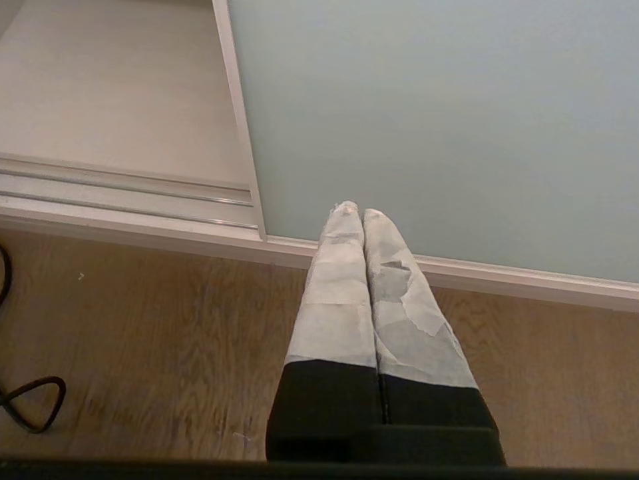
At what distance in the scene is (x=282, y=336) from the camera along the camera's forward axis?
69.6cm

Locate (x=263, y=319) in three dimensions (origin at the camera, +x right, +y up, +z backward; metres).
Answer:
(-0.094, -0.132, -0.715)

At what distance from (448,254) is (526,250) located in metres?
0.121

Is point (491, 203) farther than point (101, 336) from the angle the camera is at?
No

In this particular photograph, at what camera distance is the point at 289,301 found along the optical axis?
72.6 cm

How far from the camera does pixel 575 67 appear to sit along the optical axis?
0.375 metres

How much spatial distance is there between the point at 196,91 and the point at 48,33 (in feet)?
1.139

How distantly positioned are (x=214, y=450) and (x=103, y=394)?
0.194m

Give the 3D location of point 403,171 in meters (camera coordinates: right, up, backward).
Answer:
(0.104, 0.085, -0.533)

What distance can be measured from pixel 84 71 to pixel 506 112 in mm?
792

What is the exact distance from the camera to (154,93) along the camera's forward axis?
82.1 cm

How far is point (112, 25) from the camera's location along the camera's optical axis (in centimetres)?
87.8

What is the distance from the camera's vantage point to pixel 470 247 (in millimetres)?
699

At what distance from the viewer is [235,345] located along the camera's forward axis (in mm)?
696

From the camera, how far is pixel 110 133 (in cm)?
78.8

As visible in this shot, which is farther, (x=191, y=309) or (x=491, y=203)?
(x=191, y=309)

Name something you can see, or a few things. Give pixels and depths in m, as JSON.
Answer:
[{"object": "floor", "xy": [158, 347], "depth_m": 0.689}, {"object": "door", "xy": [491, 134], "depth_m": 0.456}]

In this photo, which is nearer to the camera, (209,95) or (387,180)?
(387,180)
